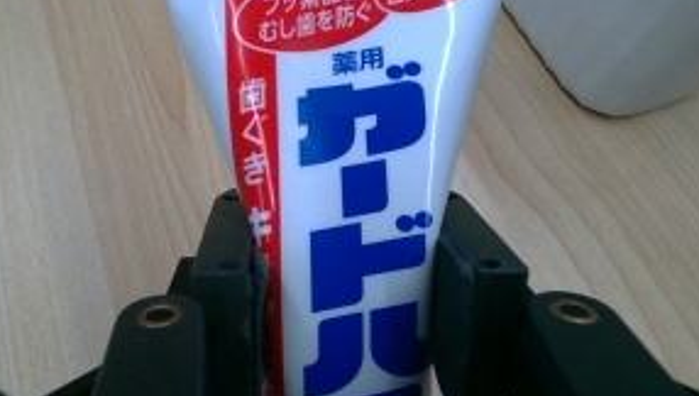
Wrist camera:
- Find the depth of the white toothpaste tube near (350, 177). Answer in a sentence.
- It's roughly 7.6cm from the lens.
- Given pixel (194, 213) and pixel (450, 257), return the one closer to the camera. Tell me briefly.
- Going with pixel (450, 257).
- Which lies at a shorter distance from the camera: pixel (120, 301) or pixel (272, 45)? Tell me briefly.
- Closer: pixel (272, 45)
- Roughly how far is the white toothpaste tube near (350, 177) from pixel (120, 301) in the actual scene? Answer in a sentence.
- It's about 12.0cm.
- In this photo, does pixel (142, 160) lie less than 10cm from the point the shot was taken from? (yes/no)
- No.
